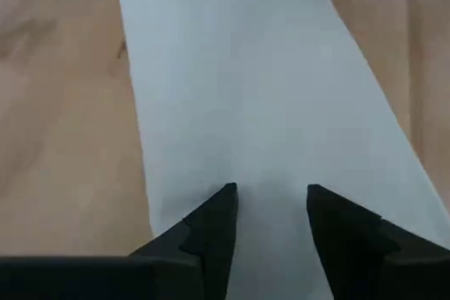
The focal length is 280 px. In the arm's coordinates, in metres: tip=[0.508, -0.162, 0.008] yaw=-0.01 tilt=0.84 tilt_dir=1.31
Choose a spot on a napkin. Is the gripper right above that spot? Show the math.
Napkin: at (261, 102)
Where the gripper would land: (269, 198)
Error right in the image ≈ -0.003 m
Error up in the image ≈ 0.044 m
Image right, in the arm's axes = (cos(yaw), sin(yaw)) = (cos(-0.01), sin(-0.01)) = (1.000, -0.010)
Image up, in the arm's axes = (-sin(yaw), cos(yaw)) = (0.010, 1.000)
Move = error right * image right + error up * image up = -0.003 * (1.000, -0.010) + 0.044 * (0.010, 1.000) = (-0.003, 0.044) m
Goal = tip + move = (0.508, -0.162) + (-0.003, 0.044) = (0.505, -0.118) m
Length of the move = sqrt((-0.003)^2 + 0.044^2) = 0.044 m
Lined up (within 0.02 m)? 0.044 >= 0.02, so no
